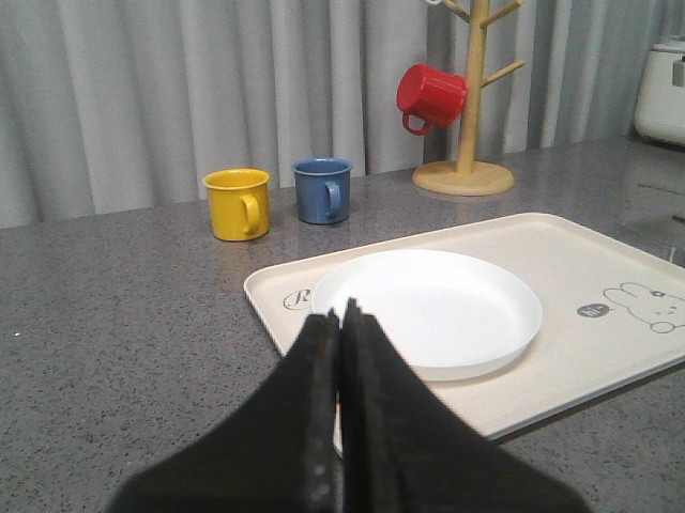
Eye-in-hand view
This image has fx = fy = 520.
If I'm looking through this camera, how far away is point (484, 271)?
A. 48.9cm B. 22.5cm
A
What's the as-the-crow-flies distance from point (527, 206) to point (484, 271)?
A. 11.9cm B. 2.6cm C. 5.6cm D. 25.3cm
D
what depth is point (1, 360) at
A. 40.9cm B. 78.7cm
A
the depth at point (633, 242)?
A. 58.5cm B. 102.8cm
A
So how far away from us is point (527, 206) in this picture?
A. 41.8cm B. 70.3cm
B
